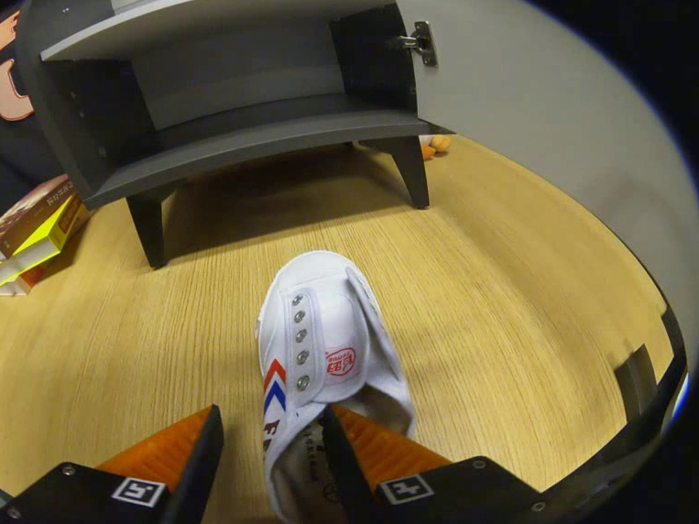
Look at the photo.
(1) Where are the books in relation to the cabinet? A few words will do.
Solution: To the left of the cabinet
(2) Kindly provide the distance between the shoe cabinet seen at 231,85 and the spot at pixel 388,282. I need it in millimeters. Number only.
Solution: 440
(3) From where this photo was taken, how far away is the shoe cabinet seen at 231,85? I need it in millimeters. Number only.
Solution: 393
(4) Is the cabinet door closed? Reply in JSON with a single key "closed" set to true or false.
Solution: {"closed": false}
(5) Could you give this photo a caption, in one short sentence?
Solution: A gripper reaches for a white canvas shoe in front of a small open cabinet.
